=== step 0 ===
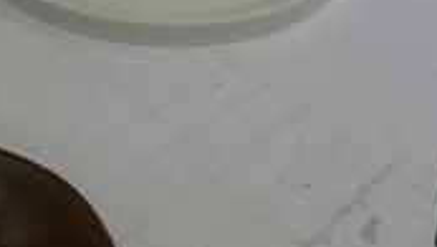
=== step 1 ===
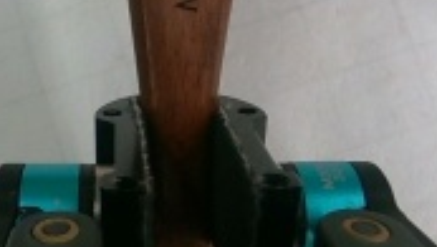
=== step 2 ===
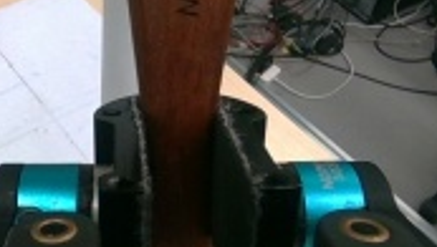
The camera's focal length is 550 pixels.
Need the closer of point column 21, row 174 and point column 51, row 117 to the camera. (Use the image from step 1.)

I'd say point column 21, row 174.

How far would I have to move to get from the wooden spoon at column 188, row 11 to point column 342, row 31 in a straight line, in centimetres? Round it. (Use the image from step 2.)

The distance is about 169 cm.

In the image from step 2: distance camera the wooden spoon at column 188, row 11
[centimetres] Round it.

Looks like 9 cm.

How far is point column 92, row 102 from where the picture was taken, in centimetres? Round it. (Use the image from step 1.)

Point column 92, row 102 sits about 14 cm away.

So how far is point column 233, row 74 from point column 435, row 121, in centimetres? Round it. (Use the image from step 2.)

Around 108 cm, point to point.

